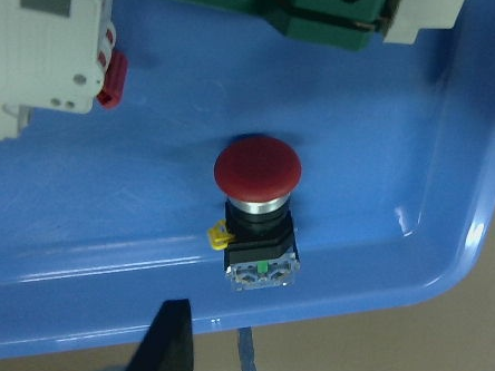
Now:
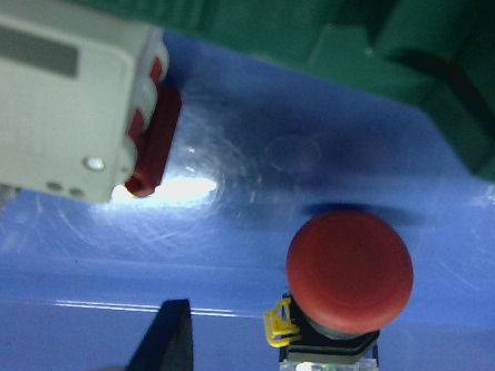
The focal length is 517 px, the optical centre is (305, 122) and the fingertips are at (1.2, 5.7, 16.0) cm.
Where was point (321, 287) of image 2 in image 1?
[238, 177]
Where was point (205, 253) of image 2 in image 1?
[160, 199]
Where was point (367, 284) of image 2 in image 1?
[269, 171]
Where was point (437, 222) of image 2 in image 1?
[317, 139]
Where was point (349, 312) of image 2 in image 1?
[259, 188]
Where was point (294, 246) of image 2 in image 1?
[218, 162]
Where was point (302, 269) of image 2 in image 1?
[224, 171]
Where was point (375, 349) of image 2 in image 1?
[294, 245]
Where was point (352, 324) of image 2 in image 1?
[264, 196]
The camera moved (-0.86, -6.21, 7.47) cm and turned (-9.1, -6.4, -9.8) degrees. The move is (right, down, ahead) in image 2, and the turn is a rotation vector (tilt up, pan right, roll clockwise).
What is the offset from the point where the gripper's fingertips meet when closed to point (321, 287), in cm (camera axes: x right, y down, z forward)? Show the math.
In image 1: (238, 177)
Lens distortion: small
Without the rotation = (238, 177) rotated by (9.1, 6.4, 9.8) degrees = (295, 88)
Parallax in y = 88 - 287 = -199 px
Pixels from centre = 88 - 122 = -34 px
Depth = (focal length * move down - pixels from centre * move ahead) / parallax = (517 * (-6.21) - (-34) * 7.47) / (-199) = (-3210.57 - (-253.98)) / (-199) = -2956.59 / (-199) = 14.9 cm
Right of the camera = (x - centre x) * depth / focal length = (321 - 305) * 14.9 / 517 = 0.5 cm
Down from the camera = (y - centre y) * depth / focal length = (287 - 122) * 14.9 / 517 = 4.8 cm
Offset = (right, down, depth) - fingertips = (0.5, 4.8, 14.9) - (1.2, 5.7, 16.0) = (-0.7, -0.9, -1.1) cm
Would closing now pinch that exact spot? maybe
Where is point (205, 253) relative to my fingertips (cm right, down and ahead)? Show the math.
In image 1: (160, 199)
Lens distortion: small
Without the rotation = (160, 199) rotated by (9.1, 6.4, 9.8) degrees = (218, 96)
Parallax in y = 96 - 253 = -157 px
Pixels from centre = 96 - 122 = -26 px
Depth = (focal length * move down - pixels from centre * move ahead) / parallax = (517 * (-6.21) - (-26) * 7.47) / (-157) = (-3210.57 - (-194.22)) / (-157) = -3016.35 / (-157) = 19.2 cm
Right of the camera = (x - centre x) * depth / focal length = (205 - 305) * 19.2 / 517 = -3.7 cm
Down from the camera = (y - centre y) * depth / focal length = (253 - 122) * 19.2 / 517 = 4.9 cm
Offset = (right, down, depth) - fingertips = (-3.7, 4.9, 19.2) - (1.2, 5.7, 16.0) = (-4.9, -0.8, 3.2) cm
Would closing now pinch that exact spot? no
